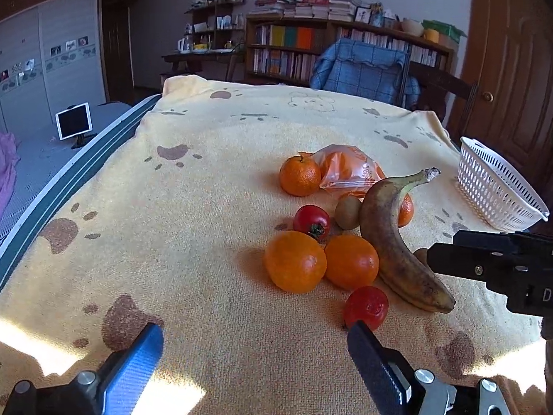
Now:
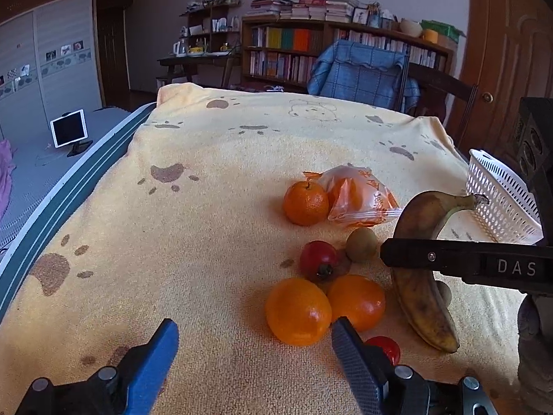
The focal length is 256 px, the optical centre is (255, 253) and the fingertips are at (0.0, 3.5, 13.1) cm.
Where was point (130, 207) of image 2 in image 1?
[137, 179]
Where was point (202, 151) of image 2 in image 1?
[205, 133]
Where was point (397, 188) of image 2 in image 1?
[390, 170]
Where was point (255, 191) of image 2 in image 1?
[253, 167]
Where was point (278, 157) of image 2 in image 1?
[277, 140]
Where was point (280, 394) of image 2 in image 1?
[272, 338]
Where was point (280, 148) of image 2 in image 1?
[278, 132]
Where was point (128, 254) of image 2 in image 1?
[133, 218]
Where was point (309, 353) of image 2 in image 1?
[301, 302]
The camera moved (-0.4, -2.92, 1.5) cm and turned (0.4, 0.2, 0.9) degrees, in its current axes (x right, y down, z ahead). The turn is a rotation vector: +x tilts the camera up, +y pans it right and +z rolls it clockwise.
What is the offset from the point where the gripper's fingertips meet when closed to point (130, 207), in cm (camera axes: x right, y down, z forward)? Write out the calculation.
Match in image 1: (137, 179)
Lens distortion: too large to triangulate
Estimated depth ≈ 23.2 cm
Right of the camera ≈ -12.5 cm
Down from the camera ≈ -4.7 cm
Offset = (right, down, depth) - fingertips = (-12.5, -4.7, 23.2) - (0.0, 3.5, 13.1) = (-12.5, -8.2, 10.1) cm
Between the fingers? no
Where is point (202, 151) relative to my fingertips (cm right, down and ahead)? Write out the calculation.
Match in image 1: (205, 133)
Lens distortion: too large to triangulate
Estimated depth ≈ 30.1 cm
Right of the camera ≈ -6.7 cm
Down from the camera ≈ -13.0 cm
Offset = (right, down, depth) - fingertips = (-6.7, -13.0, 30.1) - (0.0, 3.5, 13.1) = (-6.7, -16.5, 17.0) cm
Between the fingers? no
